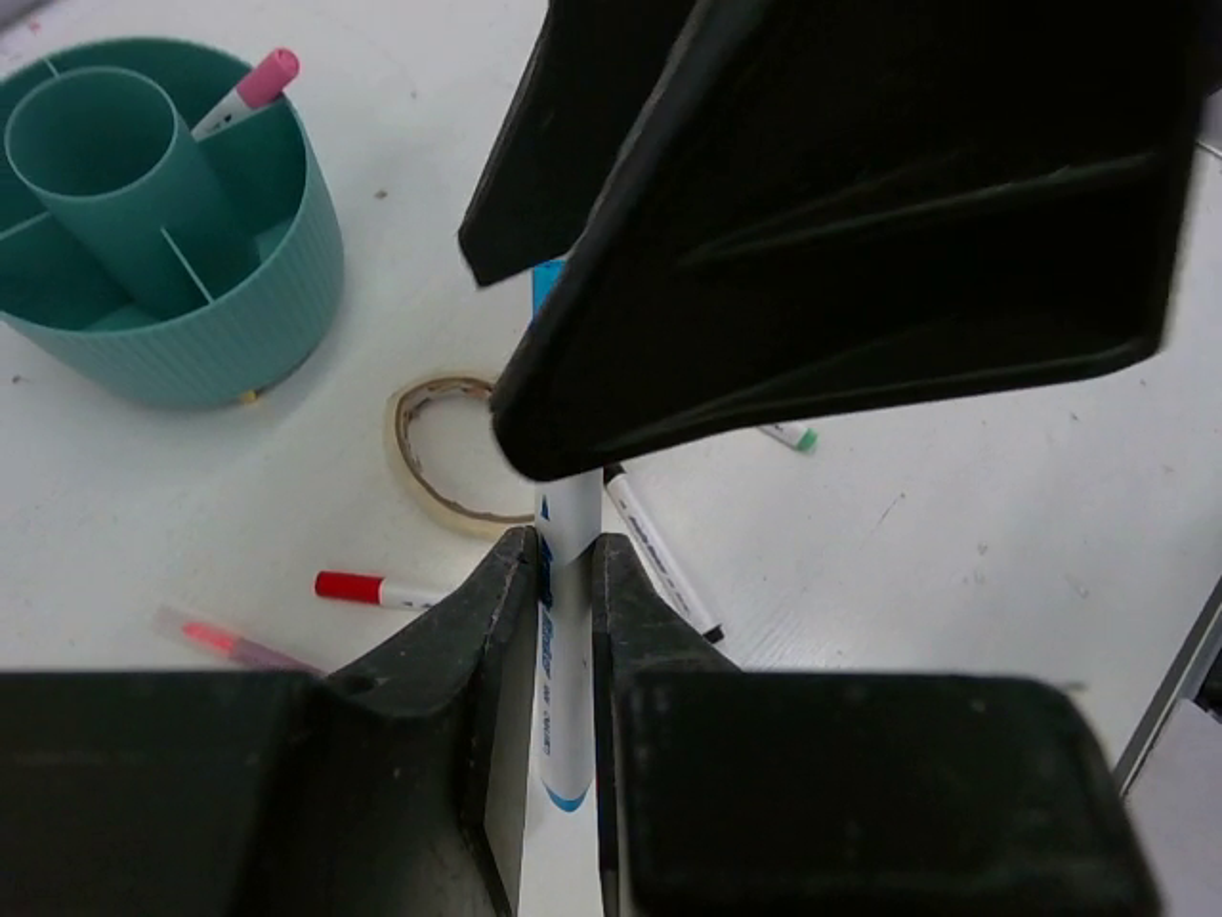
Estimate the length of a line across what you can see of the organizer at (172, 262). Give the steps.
Actual size ≈ 16.3 cm
Edge pixels: (171, 41), (171, 405)
Apparent size = 405 - 41 = 364 px
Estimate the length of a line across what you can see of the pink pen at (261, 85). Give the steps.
Actual size ≈ 4.9 cm
Edge pixels: (213, 132), (295, 54)
Apparent size = sqrt((295 - 213)^2 + (132 - 54)^2) = 113 px
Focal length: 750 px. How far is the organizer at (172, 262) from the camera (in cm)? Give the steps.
Distance = focal length * actual size / apparent size = 750 * 16.3 / 364 = 33.6 cm
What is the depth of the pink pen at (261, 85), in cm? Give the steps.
Distance = focal length * actual size / apparent size = 750 * 4.9 / 113 = 32.5 cm
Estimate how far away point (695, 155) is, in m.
0.08
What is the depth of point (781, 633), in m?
0.36
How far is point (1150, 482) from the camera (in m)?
0.41
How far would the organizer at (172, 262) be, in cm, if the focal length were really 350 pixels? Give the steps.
Distance = focal length * actual size / apparent size = 350 * 16.3 / 364 = 15.7 cm
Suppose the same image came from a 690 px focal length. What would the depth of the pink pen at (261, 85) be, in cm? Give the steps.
Distance = focal length * actual size / apparent size = 690 * 4.9 / 113 = 29.9 cm
